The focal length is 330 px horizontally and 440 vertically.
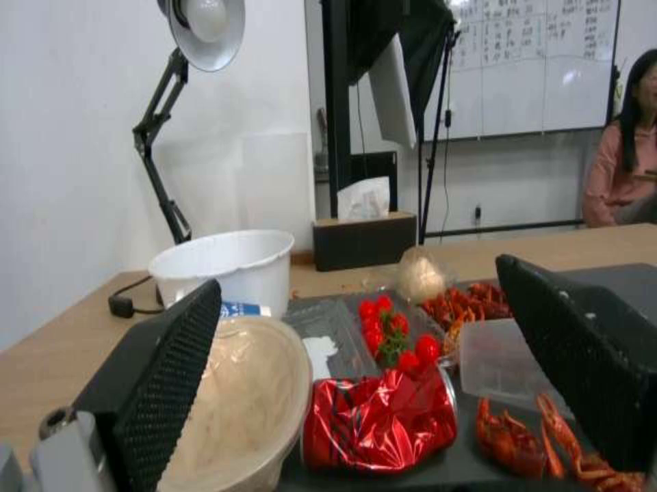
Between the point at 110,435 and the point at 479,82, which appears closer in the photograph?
the point at 110,435

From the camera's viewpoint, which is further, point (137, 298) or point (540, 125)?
point (540, 125)

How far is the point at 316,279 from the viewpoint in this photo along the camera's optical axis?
68.3 centimetres

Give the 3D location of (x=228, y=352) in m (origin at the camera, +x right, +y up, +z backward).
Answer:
(-0.109, -0.080, -0.356)

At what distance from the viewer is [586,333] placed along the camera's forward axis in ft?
0.25

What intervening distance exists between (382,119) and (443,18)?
0.39m

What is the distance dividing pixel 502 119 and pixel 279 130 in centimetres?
233.0

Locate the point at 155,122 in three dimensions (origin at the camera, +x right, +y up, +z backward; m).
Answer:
(-0.334, 0.187, -0.630)

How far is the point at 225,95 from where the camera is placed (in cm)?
75.5

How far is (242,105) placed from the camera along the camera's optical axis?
760mm

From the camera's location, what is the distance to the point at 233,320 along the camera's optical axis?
0.38 metres

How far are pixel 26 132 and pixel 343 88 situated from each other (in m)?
0.75

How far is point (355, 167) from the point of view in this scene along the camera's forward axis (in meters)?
2.77

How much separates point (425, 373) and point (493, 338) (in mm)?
76

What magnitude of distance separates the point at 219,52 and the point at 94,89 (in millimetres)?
432

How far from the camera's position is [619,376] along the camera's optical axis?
0.227ft

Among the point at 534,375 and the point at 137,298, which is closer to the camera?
the point at 534,375

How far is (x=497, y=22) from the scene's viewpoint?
2.40 metres

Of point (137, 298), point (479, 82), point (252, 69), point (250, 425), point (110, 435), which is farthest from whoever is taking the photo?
point (479, 82)

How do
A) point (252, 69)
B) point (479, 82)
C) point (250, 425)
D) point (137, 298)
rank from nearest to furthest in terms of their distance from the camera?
point (250, 425) → point (137, 298) → point (252, 69) → point (479, 82)

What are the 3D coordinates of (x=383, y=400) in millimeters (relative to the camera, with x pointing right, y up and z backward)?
(46, -97, -294)

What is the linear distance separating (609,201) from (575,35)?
4.601ft

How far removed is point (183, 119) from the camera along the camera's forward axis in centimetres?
76.0
